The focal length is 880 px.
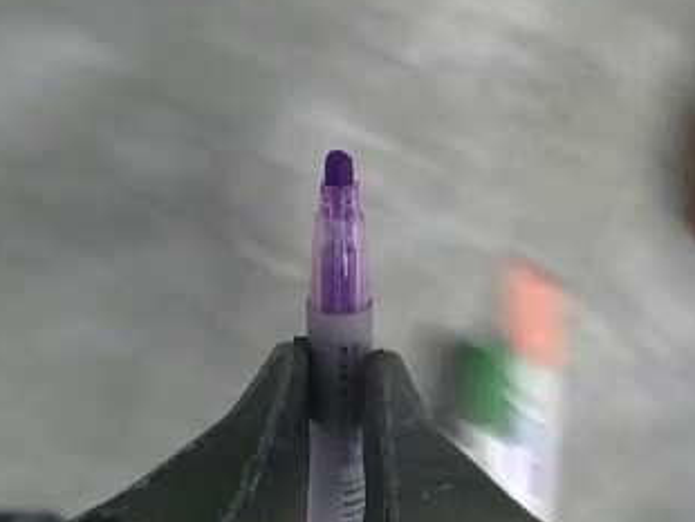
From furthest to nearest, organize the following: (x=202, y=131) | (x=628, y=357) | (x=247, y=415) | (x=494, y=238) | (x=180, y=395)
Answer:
(x=628, y=357), (x=494, y=238), (x=180, y=395), (x=202, y=131), (x=247, y=415)

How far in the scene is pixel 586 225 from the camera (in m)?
0.29

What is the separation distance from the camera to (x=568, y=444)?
32.3 centimetres

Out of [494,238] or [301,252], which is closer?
[301,252]

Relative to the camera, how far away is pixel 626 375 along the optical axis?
1.074ft

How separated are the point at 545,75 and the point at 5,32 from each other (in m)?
0.15

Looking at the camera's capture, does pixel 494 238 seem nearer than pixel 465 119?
No

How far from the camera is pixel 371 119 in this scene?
0.23 meters

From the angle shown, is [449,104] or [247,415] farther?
[449,104]

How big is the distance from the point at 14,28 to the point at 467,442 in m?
0.19

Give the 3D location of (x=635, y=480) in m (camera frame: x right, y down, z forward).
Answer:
(0.119, 0.090, 0.356)

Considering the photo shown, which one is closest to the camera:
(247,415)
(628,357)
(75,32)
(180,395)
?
(247,415)

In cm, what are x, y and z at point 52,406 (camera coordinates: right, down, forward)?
(-6.9, 3.4, 20.9)

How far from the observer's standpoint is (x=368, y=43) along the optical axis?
22.2 centimetres

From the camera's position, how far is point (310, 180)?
226 mm

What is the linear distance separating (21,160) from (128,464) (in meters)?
0.08

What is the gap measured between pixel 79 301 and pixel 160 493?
0.13 metres

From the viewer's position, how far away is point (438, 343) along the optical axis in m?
0.27

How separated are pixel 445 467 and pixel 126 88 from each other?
5.18 inches

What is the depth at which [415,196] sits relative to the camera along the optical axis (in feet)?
0.81

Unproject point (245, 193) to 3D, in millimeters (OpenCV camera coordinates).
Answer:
(-25, -17, 218)

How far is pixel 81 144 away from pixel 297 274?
0.07 meters

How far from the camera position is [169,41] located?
0.20 m
